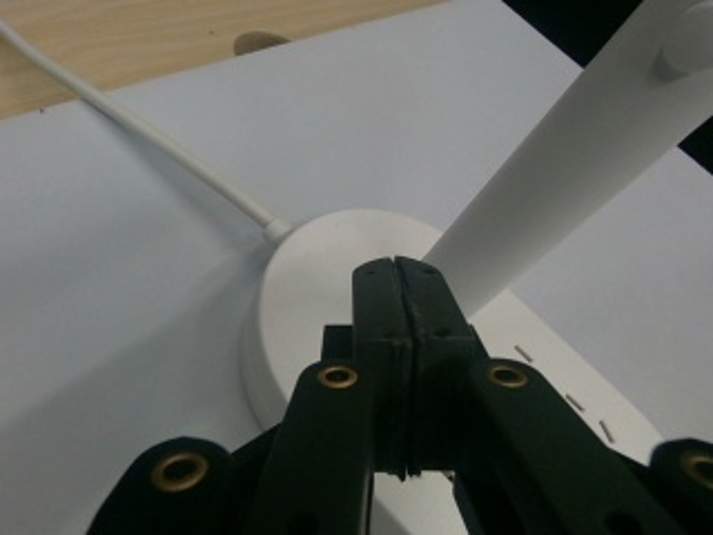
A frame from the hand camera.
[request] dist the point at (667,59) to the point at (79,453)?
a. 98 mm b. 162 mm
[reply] b
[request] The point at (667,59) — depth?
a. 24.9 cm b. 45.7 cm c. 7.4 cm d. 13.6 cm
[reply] c
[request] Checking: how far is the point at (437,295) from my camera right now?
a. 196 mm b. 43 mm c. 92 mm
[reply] c
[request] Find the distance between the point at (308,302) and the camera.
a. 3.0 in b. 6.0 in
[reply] b
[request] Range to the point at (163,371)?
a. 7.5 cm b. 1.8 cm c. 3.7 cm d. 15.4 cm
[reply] d
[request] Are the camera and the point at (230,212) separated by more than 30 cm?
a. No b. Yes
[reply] a
